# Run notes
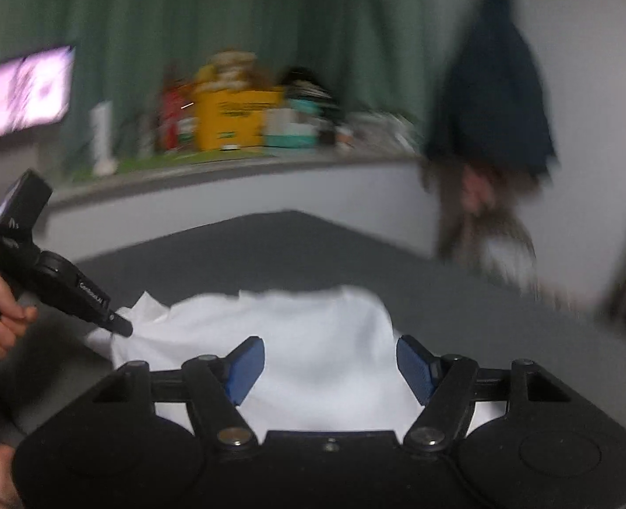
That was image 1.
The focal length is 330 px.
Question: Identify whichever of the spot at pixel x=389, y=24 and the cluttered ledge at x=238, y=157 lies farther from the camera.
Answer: spot at pixel x=389, y=24

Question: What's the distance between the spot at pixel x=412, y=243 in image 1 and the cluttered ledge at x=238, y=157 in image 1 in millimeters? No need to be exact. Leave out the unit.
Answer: 1014

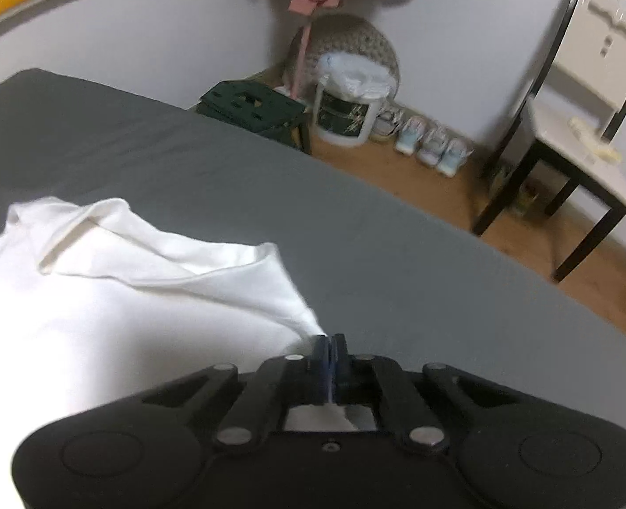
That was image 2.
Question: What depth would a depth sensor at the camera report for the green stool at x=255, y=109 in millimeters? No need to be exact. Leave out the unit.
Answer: 835

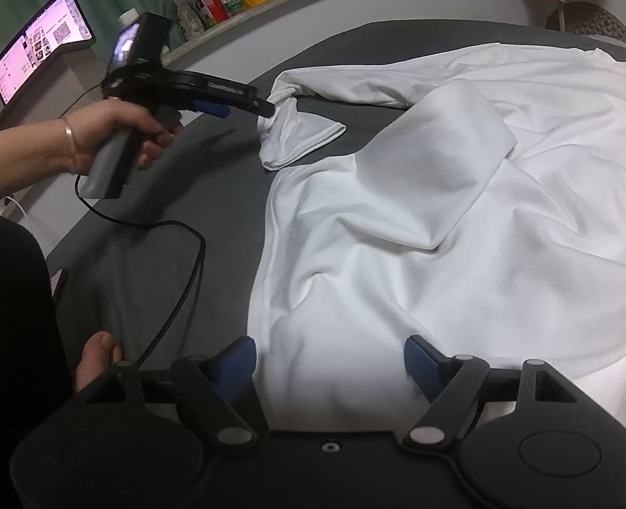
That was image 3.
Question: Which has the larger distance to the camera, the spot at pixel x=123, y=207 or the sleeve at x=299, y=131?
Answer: spot at pixel x=123, y=207

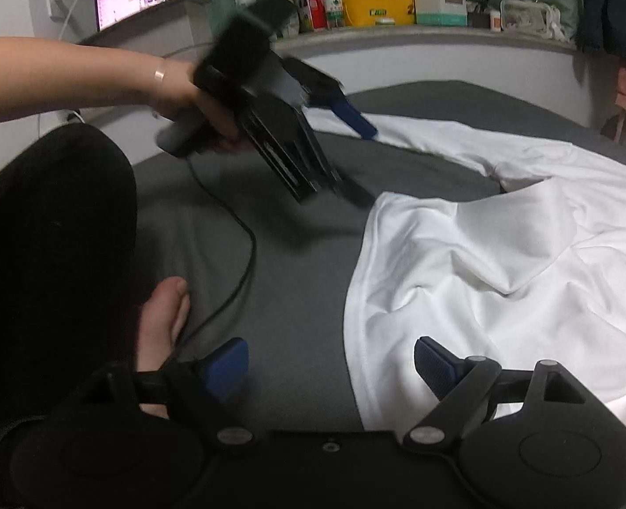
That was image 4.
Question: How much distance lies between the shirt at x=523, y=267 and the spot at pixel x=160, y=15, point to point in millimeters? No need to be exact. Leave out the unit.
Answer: 685

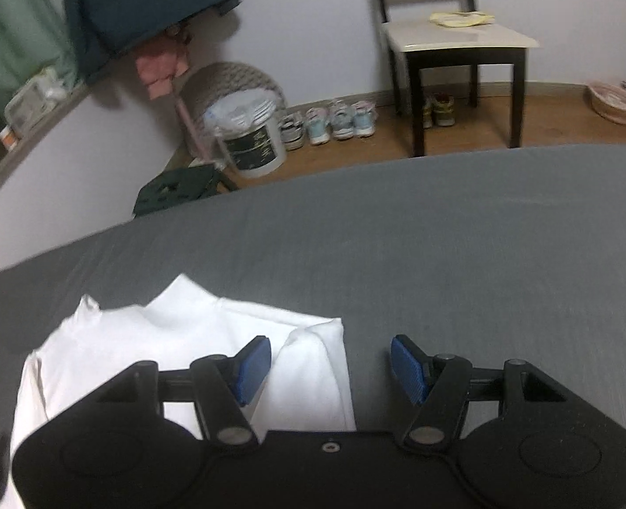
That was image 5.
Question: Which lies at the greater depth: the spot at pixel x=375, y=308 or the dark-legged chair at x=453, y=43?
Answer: dark-legged chair at x=453, y=43

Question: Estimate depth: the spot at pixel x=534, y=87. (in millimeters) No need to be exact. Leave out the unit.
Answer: 1090

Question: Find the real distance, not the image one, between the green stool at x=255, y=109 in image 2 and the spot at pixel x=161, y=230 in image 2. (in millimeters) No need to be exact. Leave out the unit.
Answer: 743

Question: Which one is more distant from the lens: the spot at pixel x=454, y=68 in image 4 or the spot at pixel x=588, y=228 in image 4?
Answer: spot at pixel x=454, y=68 in image 4

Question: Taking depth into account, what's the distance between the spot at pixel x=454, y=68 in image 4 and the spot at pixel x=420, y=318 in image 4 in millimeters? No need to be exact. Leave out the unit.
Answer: 879

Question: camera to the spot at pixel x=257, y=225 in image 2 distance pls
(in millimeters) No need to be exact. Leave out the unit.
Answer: 216

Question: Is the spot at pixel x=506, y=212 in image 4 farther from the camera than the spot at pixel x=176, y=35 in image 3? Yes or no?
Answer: No

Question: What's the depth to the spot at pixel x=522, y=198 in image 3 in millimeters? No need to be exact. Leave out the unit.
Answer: 169

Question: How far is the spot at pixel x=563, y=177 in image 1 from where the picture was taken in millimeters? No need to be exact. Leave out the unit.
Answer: 1188

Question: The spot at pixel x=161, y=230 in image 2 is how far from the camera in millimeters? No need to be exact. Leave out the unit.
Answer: 203

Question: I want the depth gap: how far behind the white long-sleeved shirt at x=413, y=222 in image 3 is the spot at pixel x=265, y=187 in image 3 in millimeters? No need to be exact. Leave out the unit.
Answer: 111

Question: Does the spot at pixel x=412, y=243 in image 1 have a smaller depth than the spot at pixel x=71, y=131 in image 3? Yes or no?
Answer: No

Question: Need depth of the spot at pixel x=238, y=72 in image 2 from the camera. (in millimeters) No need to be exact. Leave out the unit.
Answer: 1117

